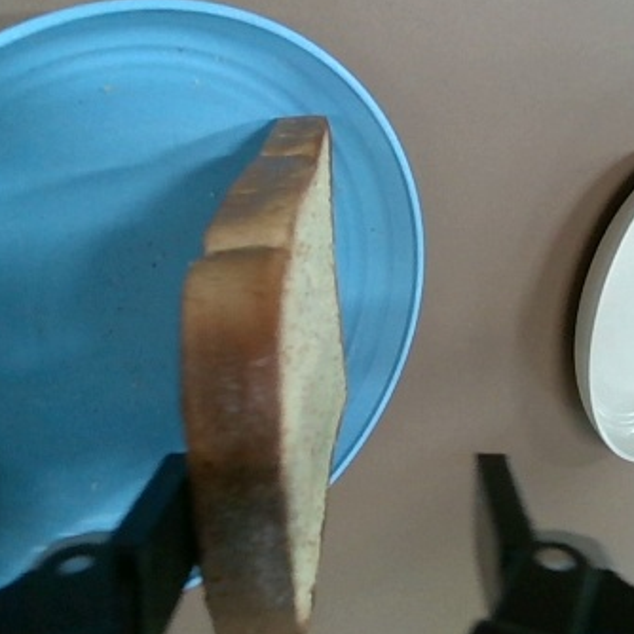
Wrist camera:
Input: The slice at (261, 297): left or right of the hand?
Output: left
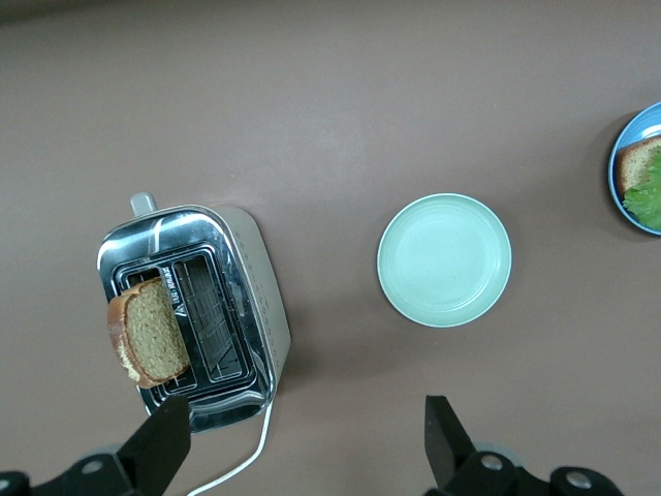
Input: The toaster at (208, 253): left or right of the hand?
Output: left
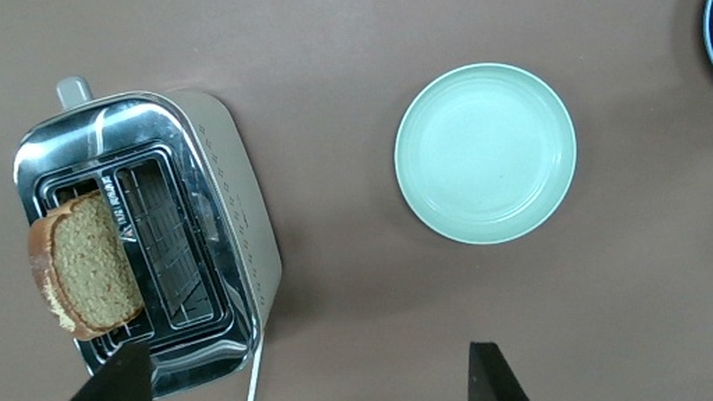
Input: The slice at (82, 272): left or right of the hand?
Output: left
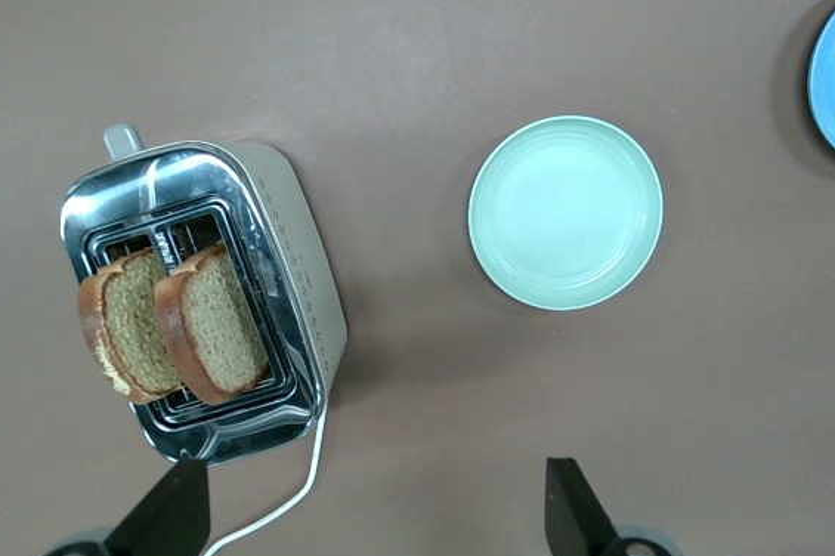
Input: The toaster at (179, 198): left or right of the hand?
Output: left
